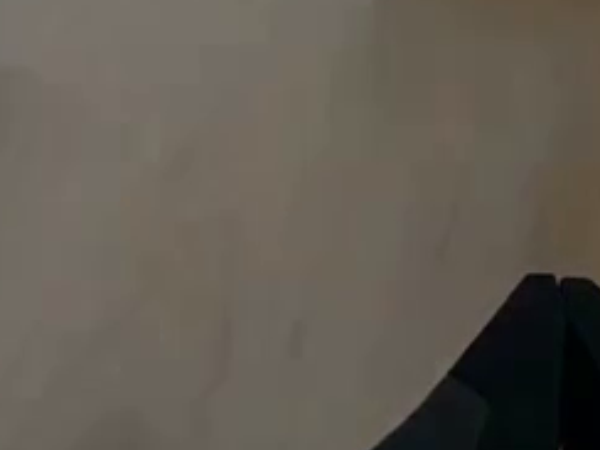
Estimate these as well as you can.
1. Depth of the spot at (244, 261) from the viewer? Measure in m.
0.146
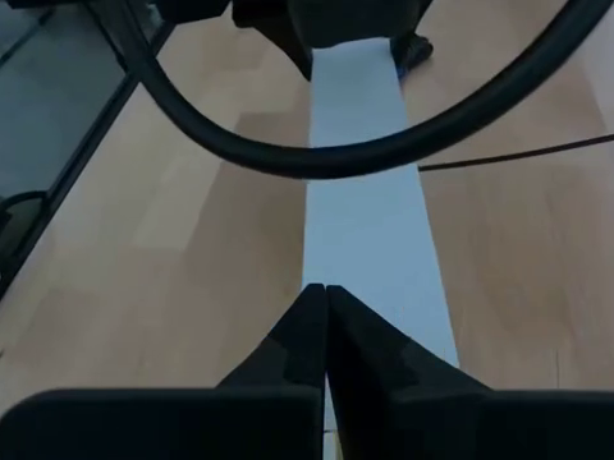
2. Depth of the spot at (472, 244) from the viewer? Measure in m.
0.244
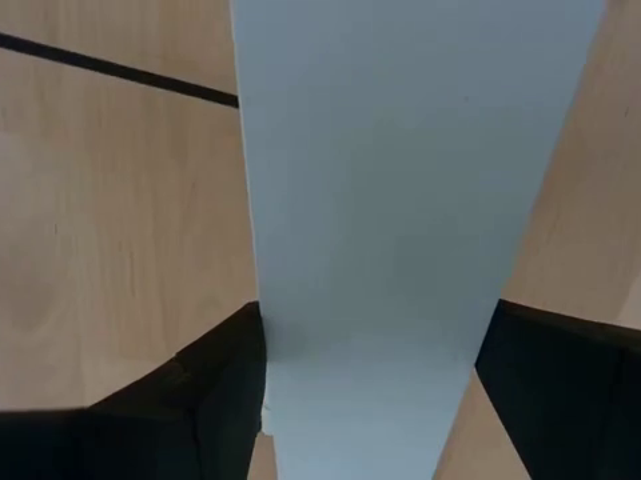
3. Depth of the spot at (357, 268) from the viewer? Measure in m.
0.081
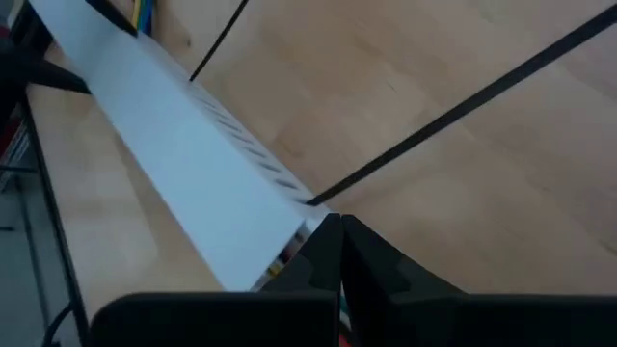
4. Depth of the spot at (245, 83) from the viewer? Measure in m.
0.228
